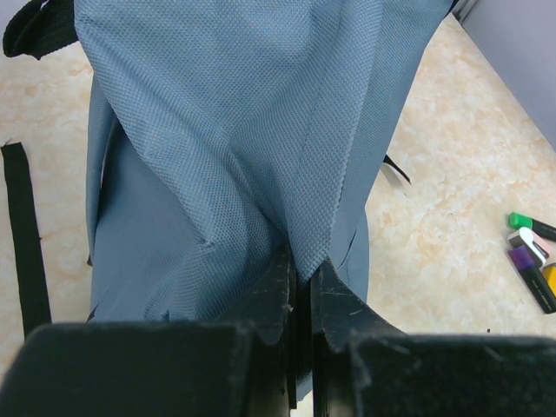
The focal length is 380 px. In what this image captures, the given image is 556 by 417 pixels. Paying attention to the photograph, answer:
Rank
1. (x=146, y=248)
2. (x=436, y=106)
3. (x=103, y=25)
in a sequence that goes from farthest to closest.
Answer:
(x=436, y=106) → (x=146, y=248) → (x=103, y=25)

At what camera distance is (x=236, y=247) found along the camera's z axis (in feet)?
0.413

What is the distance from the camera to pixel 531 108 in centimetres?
78.0

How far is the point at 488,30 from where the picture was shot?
82.8 centimetres

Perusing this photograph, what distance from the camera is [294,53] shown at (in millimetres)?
133

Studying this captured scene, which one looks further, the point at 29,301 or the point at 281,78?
the point at 29,301

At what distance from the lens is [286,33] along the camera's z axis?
13.3 centimetres

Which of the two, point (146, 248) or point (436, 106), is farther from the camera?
point (436, 106)

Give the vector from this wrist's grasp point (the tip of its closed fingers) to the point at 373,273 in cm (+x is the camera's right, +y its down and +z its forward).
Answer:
(12.2, 7.0, 36.5)

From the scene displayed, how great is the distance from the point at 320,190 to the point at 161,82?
66mm

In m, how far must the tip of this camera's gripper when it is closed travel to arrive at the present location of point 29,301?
0.397

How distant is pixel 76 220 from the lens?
0.469m

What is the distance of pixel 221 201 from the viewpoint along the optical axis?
0.126 metres

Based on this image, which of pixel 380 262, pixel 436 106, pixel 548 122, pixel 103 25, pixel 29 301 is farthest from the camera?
pixel 548 122

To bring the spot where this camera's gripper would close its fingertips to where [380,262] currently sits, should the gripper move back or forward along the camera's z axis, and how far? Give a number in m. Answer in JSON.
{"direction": "forward", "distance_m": 0.372}

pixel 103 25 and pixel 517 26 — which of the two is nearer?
pixel 103 25

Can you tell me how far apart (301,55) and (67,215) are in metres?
0.431

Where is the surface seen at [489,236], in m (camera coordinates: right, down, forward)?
(0.340, 0.045, 0.577)

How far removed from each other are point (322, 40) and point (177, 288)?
9.9cm

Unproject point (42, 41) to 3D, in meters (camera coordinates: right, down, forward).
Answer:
(-0.109, -0.077, 0.180)

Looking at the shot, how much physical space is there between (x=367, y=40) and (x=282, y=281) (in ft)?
0.284

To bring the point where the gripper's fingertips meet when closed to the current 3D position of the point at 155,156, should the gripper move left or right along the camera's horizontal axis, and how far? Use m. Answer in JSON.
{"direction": "left", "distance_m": 0.050}

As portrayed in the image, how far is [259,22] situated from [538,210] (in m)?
0.677

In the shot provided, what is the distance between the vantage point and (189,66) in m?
0.131

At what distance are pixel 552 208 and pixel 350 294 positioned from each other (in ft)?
2.347

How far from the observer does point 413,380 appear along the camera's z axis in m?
0.030

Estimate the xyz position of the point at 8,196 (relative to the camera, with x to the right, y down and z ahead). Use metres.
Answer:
(-0.320, -0.014, 0.465)
